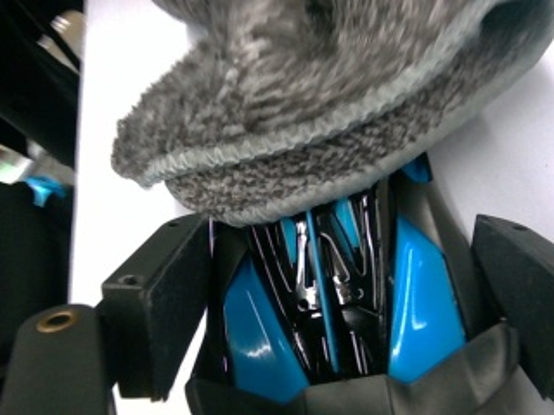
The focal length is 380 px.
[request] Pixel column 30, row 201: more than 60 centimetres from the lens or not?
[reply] no
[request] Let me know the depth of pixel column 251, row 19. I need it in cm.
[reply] about 9 centimetres
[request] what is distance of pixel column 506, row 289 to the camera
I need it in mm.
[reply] about 71 millimetres
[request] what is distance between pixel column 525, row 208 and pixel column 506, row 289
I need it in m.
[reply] about 0.04 metres
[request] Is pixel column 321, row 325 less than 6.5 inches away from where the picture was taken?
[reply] yes
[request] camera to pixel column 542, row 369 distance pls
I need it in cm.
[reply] about 6 centimetres
